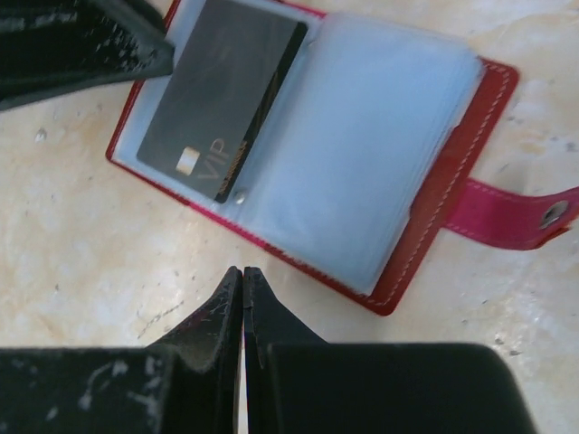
If I drew a straight line from the point at (166, 149) to the point at (24, 119), how long would it be?
A: 17.7 cm
B: 11.2 cm
B: 11.2 cm
distance camera the point at (405, 125)
A: 15.2 cm
B: 49.3 cm
C: 8.5 cm
D: 27.4 cm
A: 15.2 cm
Is the point at (372, 68) set back farther from the camera than the point at (24, 119)?
A: Yes
B: No
B: No
Can you see whether the point at (166, 149) or the point at (344, 259) is farther from the camera?
A: the point at (166, 149)
B: the point at (344, 259)
A: the point at (166, 149)
Report the point-to-point distance between the point at (97, 231) and the point at (372, 68).
A: 15.6 cm
B: 7.1 cm
C: 34.3 cm
A: 15.6 cm
Distance of the point at (9, 326) from the lens?
A: 44.5 cm
B: 21.2 cm
C: 4.8 cm
D: 10.1 cm
B: 21.2 cm
depth from camera for the point at (97, 231)
A: 39.8 cm
B: 20.0 cm
B: 20.0 cm
